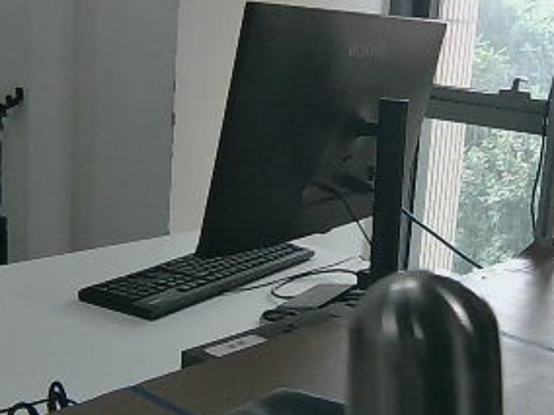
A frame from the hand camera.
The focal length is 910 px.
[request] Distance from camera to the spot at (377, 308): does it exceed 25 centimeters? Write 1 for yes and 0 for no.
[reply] 0
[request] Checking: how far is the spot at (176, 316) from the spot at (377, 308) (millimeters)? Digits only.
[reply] 1255
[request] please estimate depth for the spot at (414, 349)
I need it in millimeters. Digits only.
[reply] 113
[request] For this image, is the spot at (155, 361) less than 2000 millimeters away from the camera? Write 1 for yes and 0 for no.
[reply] 1
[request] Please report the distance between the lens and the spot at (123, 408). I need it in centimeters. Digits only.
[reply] 80.1
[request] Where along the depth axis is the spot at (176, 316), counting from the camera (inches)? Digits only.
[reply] 53.3
